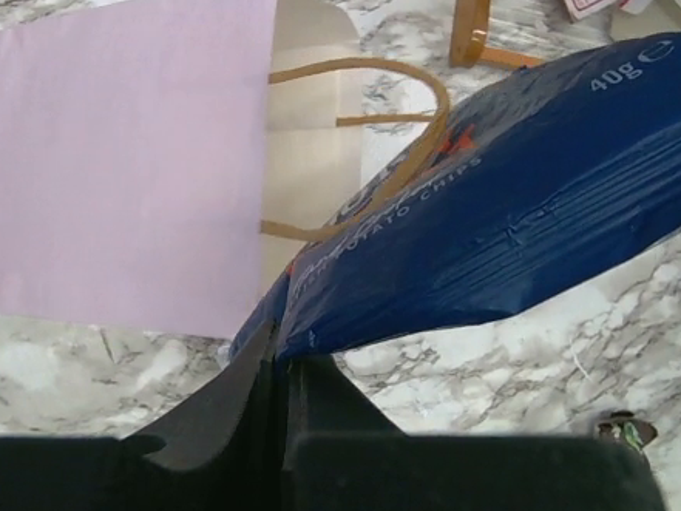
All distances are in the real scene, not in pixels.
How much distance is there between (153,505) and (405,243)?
2.99 inches

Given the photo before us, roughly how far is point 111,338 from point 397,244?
33.7cm

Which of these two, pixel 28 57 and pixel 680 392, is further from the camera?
pixel 680 392

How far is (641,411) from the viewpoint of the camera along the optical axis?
47.6cm

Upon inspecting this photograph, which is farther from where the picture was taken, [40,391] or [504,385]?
[504,385]

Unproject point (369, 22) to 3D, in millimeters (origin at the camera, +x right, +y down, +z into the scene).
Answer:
(21, -169, 439)

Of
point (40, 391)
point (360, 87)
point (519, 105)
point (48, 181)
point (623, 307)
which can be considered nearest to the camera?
point (519, 105)

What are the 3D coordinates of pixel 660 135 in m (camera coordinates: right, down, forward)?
(0.050, -0.019, 0.095)

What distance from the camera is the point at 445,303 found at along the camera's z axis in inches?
3.92

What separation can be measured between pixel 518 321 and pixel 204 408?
1.314 feet

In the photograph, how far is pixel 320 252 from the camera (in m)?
0.131

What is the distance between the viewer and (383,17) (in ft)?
1.449

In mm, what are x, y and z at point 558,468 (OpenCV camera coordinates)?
(12, 11, 33)

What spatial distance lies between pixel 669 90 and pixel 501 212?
34 millimetres

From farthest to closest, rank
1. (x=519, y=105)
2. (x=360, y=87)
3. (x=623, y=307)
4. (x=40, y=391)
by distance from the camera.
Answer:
(x=623, y=307) > (x=360, y=87) > (x=40, y=391) > (x=519, y=105)

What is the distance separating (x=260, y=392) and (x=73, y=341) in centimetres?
34.3

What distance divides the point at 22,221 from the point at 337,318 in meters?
0.323

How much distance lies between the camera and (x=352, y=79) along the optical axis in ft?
1.399

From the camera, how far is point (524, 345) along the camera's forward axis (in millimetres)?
457

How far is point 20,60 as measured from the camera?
1.212ft

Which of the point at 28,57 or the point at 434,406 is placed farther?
the point at 434,406

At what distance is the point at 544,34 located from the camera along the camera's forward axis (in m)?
0.466

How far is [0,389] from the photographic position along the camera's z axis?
0.384 metres
